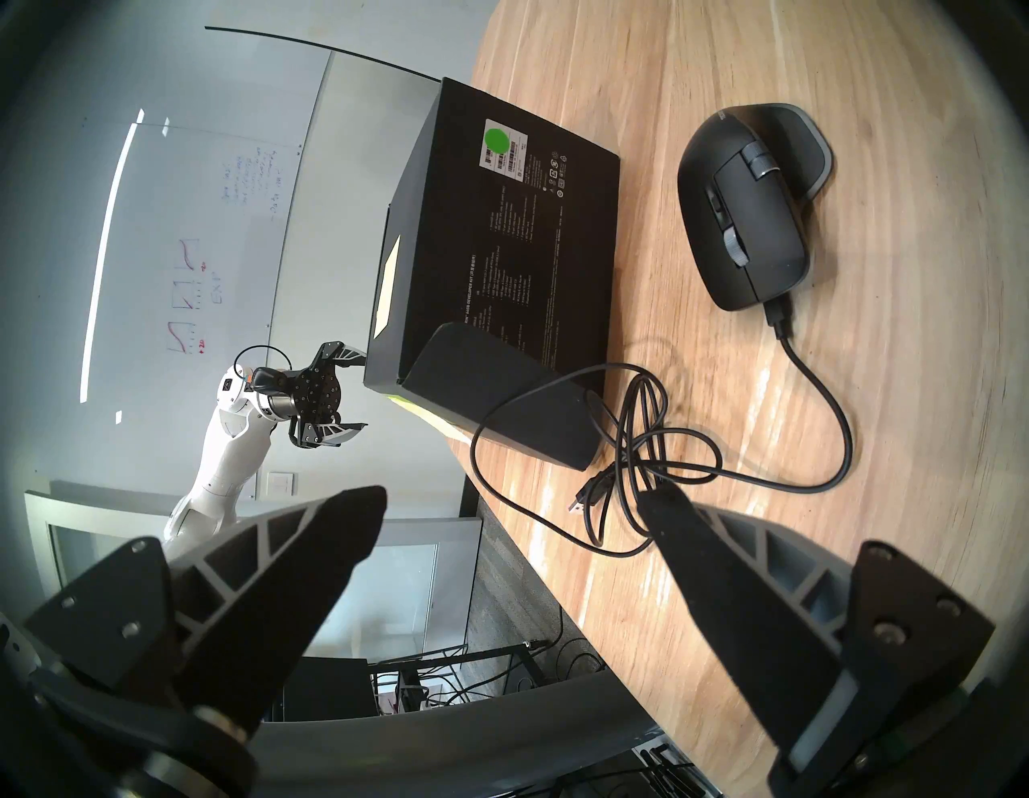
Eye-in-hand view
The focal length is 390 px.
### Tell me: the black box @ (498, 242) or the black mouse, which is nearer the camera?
The black mouse

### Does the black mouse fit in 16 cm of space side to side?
Yes

